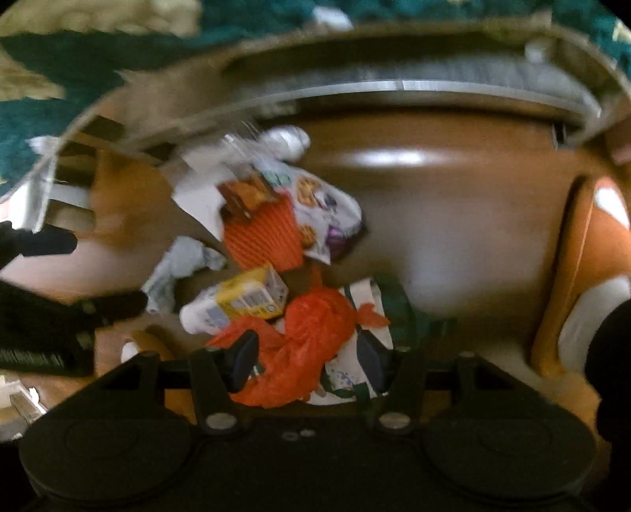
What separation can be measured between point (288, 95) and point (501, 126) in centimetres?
24.9

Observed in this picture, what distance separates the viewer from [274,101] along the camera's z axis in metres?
0.229

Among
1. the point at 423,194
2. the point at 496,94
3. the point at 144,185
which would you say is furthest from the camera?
the point at 144,185

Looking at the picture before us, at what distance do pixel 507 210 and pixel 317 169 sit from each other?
228 millimetres

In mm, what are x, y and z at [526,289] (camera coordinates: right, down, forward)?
(257, 25, 285)

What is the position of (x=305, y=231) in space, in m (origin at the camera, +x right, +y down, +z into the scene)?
(-0.009, -0.040, 0.320)

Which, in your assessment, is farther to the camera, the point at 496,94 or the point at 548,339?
the point at 548,339

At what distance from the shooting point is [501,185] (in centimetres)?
27.8

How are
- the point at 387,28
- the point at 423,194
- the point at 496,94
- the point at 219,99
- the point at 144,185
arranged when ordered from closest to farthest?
1. the point at 387,28
2. the point at 496,94
3. the point at 219,99
4. the point at 423,194
5. the point at 144,185

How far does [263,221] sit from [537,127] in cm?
36.0

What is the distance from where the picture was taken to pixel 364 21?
115 mm

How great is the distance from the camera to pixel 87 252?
1.449 feet

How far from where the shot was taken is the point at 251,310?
312 millimetres

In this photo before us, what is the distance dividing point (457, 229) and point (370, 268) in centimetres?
11.0

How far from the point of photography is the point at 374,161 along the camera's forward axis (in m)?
0.306

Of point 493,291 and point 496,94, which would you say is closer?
point 496,94

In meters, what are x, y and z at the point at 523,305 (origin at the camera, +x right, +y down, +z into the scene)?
(0.256, 0.045, 0.288)

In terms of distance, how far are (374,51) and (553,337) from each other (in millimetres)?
353

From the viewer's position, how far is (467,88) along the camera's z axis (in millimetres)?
185

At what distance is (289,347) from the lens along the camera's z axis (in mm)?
283

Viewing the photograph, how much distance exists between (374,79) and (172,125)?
8.16 inches

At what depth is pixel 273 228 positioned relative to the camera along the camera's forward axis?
1.058 ft
